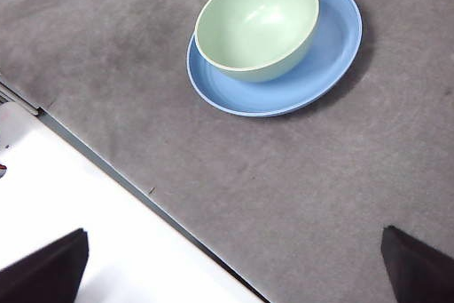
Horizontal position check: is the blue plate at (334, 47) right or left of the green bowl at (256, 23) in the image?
Right.
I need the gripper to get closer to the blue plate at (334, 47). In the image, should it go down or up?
Up.
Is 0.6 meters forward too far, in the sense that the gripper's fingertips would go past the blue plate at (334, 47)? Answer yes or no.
Yes.
